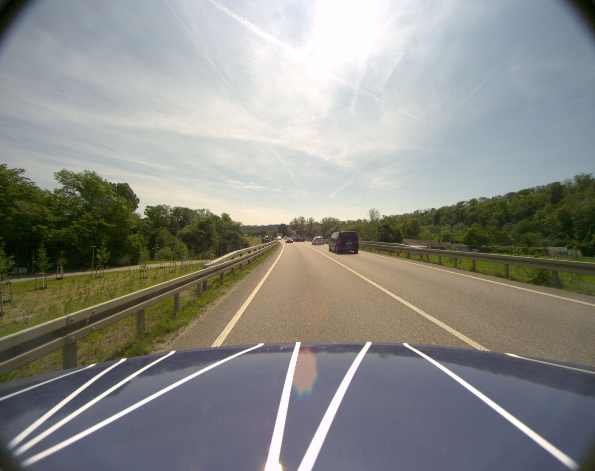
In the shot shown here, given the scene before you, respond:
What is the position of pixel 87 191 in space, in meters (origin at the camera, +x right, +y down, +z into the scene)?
(-45.71, -9.93, 45.27)

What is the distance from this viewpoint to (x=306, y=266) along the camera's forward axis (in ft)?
37.9

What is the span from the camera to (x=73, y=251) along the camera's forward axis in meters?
39.0

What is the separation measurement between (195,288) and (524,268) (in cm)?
970

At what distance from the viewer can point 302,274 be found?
30.3ft

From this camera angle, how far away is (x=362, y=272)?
940 centimetres

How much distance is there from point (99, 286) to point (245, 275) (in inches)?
1012

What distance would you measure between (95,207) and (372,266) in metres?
54.6

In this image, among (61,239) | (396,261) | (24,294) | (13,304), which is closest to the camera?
(396,261)

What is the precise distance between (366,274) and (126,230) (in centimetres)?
5591

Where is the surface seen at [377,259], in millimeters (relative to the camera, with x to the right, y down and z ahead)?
(5155, 1445, 13721)

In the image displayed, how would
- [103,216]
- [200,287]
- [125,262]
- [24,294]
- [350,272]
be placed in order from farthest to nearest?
[125,262] → [103,216] → [24,294] → [350,272] → [200,287]

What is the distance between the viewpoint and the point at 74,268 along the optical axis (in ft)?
130

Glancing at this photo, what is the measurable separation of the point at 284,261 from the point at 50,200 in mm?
47715

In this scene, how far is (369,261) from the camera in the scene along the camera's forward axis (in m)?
12.8

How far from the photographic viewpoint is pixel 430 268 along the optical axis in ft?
32.7

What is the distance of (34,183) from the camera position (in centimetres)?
3494

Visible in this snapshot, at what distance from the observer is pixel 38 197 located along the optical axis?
35215 millimetres

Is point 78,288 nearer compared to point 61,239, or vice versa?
point 78,288

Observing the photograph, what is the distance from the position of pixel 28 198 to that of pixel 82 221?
288 inches

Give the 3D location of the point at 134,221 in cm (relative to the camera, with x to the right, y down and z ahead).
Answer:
(-3718, -379, 4741)

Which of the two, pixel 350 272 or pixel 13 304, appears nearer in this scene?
pixel 350 272

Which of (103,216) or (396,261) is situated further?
(103,216)
